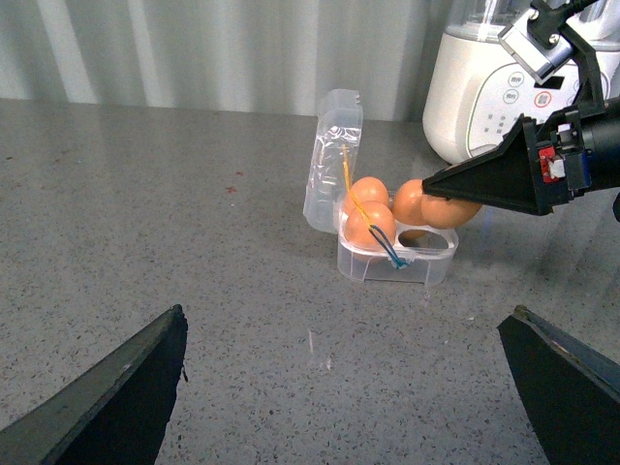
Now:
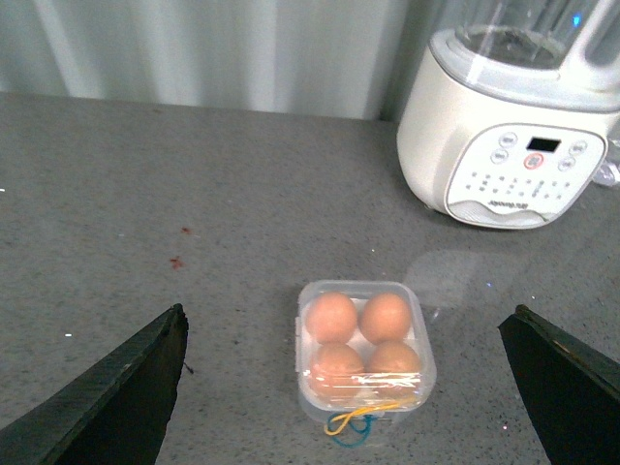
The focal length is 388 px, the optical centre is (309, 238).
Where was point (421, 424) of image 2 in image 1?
[451, 288]
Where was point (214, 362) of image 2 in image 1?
[262, 243]
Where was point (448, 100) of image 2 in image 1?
[462, 58]
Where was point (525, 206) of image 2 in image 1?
hidden
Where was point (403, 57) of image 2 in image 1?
[426, 60]
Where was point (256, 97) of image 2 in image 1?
[299, 101]
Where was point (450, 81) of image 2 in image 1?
[463, 42]
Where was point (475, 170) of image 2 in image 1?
[490, 112]
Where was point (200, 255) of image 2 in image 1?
[251, 186]
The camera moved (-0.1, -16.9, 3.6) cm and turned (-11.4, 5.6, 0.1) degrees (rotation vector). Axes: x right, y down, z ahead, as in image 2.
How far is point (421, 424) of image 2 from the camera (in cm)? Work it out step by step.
In image 1: (451, 288)
Lens distortion: small
With the camera's turn undone = (451, 288) rotated by (11.4, -5.6, -0.1) degrees = (409, 210)
Disparity in y = 210 - 424 = -214 px
Pixels from centre = 210 - 238 = -28 px
Depth = (focal length · move down - pixels from centre · move ahead) / disparity = (388 · (-16.9) - (-28) · 3.6) / (-214) = (-6557.2 - (-100.8)) / (-214) = -6456.4 / (-214) = 30.2 cm
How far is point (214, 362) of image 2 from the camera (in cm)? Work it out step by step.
In image 1: (262, 243)
Lens distortion: small
With the camera's turn undone = (262, 243) rotated by (11.4, -5.6, -0.1) degrees = (222, 164)
Disparity in y = 164 - 362 = -198 px
Pixels from centre = 164 - 238 = -74 px
Depth = (focal length · move down - pixels from centre · move ahead) / disparity = (388 · (-16.9) - (-74) · 3.6) / (-198) = (-6557.2 - (-266.4)) / (-198) = -6290.8 / (-198) = 31.8 cm
